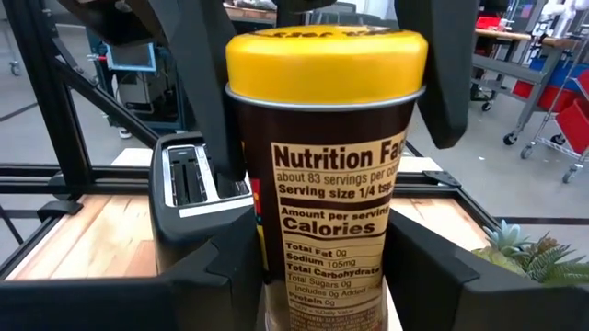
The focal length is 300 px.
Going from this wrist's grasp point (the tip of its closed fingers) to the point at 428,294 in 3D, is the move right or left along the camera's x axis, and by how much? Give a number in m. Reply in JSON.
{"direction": "right", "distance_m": 0.021}

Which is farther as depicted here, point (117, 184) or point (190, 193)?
point (117, 184)

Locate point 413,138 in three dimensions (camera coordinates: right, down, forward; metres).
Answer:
(1.166, -0.288, 2.945)

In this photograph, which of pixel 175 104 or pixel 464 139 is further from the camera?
pixel 464 139

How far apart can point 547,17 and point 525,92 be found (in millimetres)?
689

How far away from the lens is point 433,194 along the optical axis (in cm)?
61.3

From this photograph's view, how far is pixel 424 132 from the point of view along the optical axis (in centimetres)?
308.8

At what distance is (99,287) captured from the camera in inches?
1.36

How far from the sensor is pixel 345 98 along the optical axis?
0.06 m

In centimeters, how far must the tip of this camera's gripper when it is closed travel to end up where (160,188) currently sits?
24.5

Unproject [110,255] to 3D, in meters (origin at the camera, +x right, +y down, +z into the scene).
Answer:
(-0.263, 0.125, 0.420)

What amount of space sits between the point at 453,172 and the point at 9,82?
4524 millimetres

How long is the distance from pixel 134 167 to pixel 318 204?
0.61m

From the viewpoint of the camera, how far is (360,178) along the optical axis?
6.7cm

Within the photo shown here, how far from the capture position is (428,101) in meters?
0.07

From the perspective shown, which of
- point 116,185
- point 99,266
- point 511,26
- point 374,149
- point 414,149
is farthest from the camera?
point 511,26

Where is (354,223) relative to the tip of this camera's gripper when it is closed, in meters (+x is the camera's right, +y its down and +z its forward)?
(0.004, -0.005, -0.036)

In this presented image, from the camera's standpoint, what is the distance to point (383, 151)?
6.5 centimetres

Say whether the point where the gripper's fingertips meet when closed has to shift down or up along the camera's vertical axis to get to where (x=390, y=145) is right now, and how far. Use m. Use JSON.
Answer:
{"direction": "up", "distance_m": 0.023}

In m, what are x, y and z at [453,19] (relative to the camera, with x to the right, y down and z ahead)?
(0.035, -0.033, 0.066)

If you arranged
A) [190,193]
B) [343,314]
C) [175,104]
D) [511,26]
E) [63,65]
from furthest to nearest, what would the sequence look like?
[511,26], [175,104], [63,65], [190,193], [343,314]

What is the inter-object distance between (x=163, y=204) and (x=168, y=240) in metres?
0.04

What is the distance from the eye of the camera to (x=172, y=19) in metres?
0.08

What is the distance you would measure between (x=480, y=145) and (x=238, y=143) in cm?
336.0

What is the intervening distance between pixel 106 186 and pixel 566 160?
11.751ft

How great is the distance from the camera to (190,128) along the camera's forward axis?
8.014 ft

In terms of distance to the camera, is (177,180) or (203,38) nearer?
(203,38)
